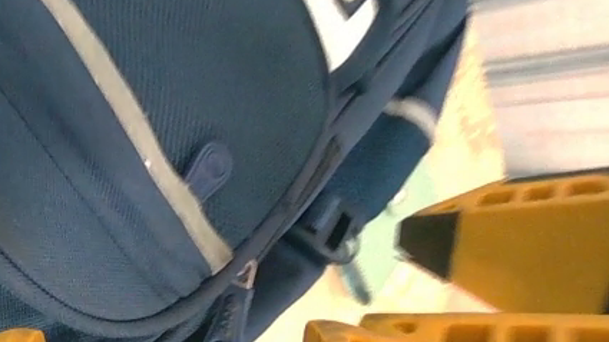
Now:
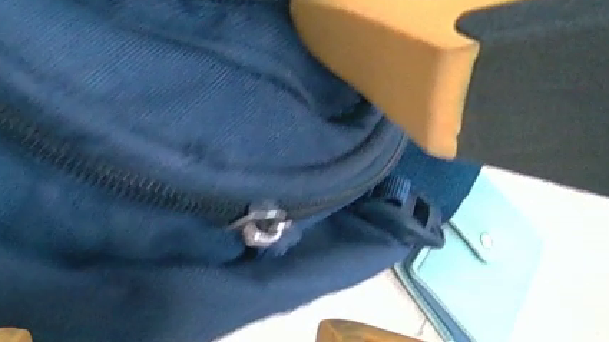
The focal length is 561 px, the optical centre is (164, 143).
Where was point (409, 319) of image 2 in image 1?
hidden
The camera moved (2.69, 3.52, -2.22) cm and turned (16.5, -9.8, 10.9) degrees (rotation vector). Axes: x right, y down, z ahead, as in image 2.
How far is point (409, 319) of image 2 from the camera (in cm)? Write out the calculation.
In image 1: hidden, so can't triangulate
Depth ≈ 29.8 cm
